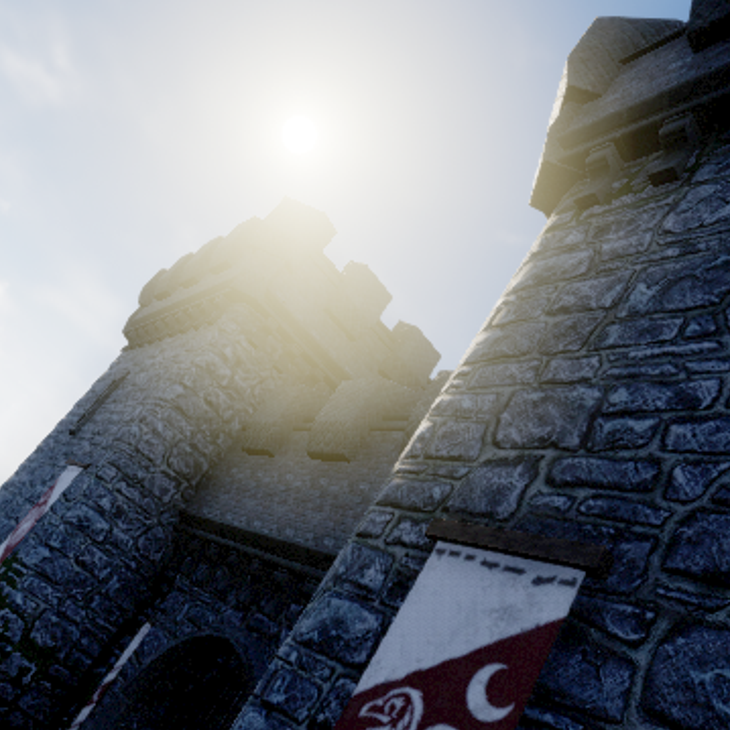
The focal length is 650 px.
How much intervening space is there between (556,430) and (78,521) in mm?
12391

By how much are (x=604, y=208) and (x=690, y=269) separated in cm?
222

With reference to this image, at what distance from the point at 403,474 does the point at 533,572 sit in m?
2.36

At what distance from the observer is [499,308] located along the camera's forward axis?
838cm

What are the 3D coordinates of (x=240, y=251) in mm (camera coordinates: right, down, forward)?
(-3780, -3358, 19775)

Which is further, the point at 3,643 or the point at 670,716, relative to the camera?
the point at 3,643

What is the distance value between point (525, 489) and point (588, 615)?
1.43 meters

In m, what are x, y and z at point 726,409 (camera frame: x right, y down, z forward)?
(2.71, 0.36, 5.02)

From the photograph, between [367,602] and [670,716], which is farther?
[367,602]

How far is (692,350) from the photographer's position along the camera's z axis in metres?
5.70

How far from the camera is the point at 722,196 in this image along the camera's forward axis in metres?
7.07

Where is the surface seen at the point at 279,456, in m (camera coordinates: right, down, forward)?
(-1.98, 2.14, 14.71)

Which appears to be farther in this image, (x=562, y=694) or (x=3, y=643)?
(x=3, y=643)

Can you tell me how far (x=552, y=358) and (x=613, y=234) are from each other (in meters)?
2.01

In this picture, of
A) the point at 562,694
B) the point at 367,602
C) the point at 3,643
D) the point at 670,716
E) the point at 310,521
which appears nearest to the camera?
the point at 670,716

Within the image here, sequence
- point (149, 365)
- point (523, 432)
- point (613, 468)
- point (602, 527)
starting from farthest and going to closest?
point (149, 365), point (523, 432), point (613, 468), point (602, 527)

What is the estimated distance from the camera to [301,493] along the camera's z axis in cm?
1285

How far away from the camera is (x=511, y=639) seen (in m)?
4.58

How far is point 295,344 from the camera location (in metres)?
18.1

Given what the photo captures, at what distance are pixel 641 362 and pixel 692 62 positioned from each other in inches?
195

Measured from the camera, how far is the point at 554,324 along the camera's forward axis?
7.33 meters

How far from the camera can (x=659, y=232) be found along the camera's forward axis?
7314mm

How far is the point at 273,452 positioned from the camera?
1484cm
